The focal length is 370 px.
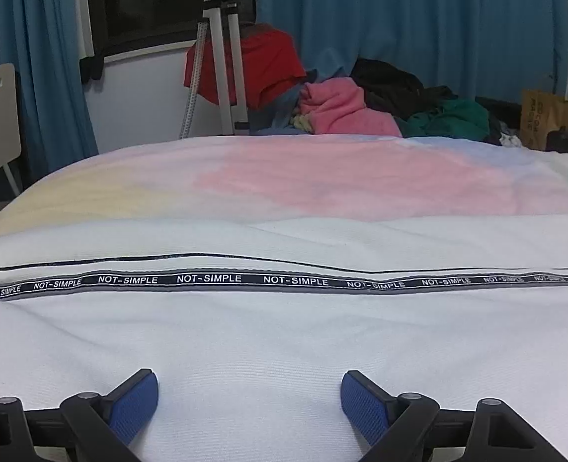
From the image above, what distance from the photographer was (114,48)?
61.02 inches

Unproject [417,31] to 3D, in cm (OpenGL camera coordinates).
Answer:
(61.3, 92.5, -143.4)

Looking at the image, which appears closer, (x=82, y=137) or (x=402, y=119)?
(x=402, y=119)

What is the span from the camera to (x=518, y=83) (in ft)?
4.82

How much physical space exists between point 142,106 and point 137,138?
6.68 inches

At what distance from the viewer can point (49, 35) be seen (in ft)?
4.41

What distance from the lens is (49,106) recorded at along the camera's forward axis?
1.48 m

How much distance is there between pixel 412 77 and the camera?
134.9 centimetres

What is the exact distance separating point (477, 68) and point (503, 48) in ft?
0.63

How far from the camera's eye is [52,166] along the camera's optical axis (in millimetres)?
1582

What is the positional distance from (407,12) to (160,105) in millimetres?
1216

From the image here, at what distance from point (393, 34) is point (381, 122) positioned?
58.0 cm

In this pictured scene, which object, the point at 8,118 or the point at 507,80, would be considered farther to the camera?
the point at 507,80

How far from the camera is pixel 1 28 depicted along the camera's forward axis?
129.4cm

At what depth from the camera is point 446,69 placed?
1491 mm

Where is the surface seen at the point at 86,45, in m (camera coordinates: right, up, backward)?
(-0.946, 0.977, -1.500)

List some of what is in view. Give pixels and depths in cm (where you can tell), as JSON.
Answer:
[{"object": "brown paper bag", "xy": [548, 116]}, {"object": "red garment", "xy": [249, 67], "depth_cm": 127.4}, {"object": "white tripod stand", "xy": [219, 67], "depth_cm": 113.8}, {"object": "black side tape reading NOT-SIMPLE", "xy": [209, 279]}]
